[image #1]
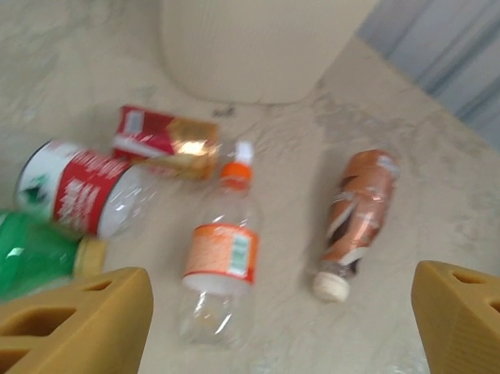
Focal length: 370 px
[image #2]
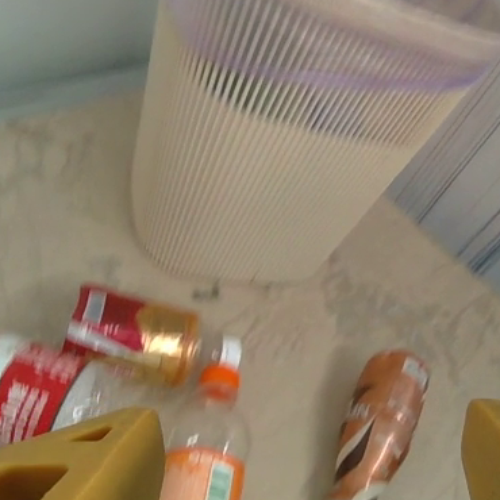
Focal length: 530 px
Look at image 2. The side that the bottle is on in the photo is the right.
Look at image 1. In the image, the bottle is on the left.
